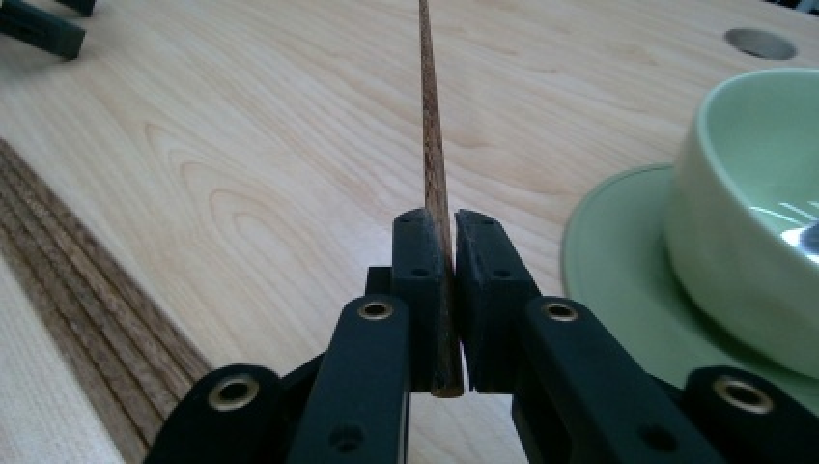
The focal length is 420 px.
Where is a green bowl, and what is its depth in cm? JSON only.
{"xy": [746, 240], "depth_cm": 11.7}
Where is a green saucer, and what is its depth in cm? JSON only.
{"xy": [621, 240], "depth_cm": 19.0}
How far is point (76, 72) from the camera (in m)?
0.28
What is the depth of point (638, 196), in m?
0.21
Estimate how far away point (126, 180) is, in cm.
21.5
